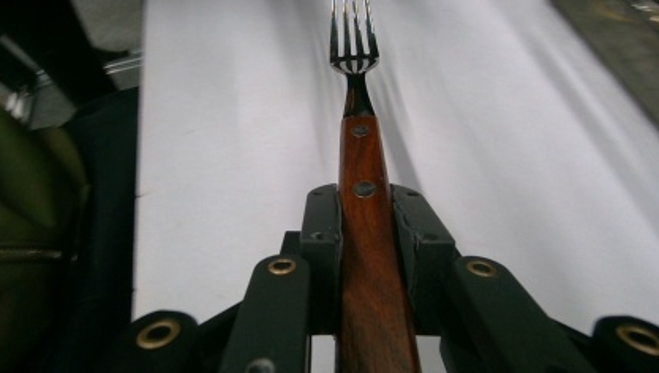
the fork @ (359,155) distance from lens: 11 centimetres
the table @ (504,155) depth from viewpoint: 17 centimetres
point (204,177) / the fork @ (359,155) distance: 10 centimetres
